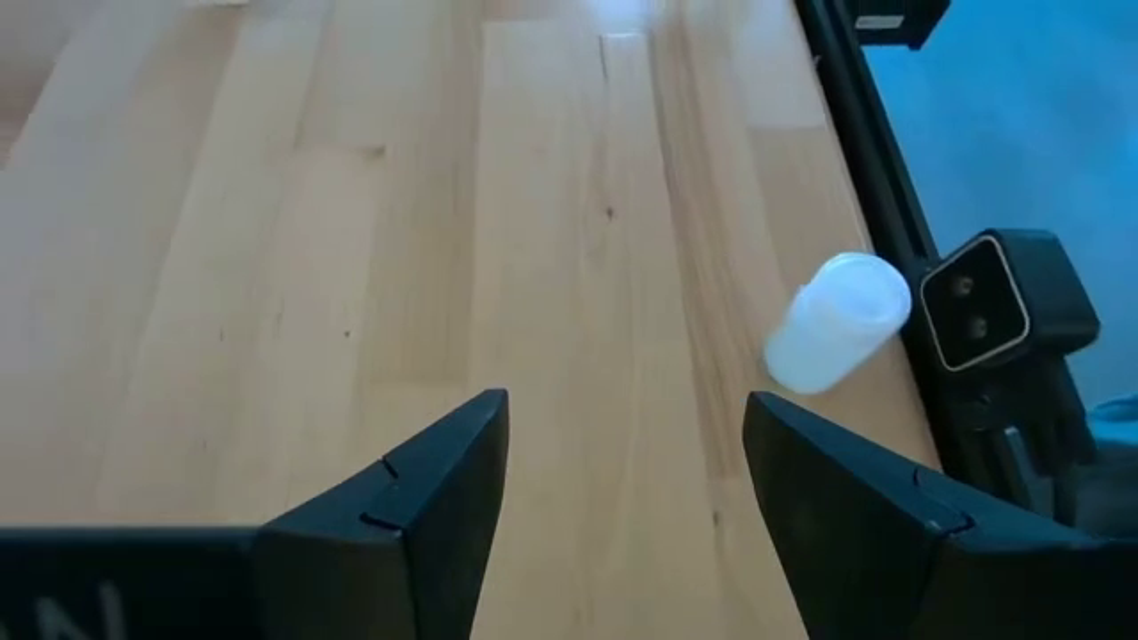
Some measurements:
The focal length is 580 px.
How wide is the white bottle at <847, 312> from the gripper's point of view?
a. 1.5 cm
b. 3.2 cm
b
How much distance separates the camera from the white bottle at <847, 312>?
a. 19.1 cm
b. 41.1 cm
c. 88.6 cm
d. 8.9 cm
a
